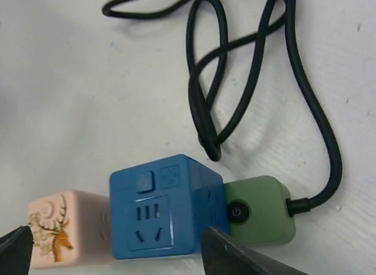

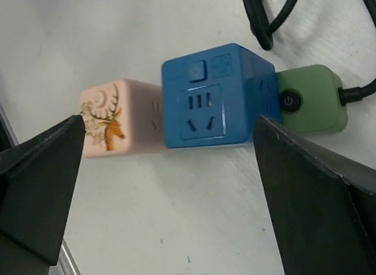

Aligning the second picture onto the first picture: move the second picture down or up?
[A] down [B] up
[A]

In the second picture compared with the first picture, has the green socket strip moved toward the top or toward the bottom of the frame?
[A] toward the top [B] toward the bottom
[A]

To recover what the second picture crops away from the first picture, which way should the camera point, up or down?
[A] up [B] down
[A]

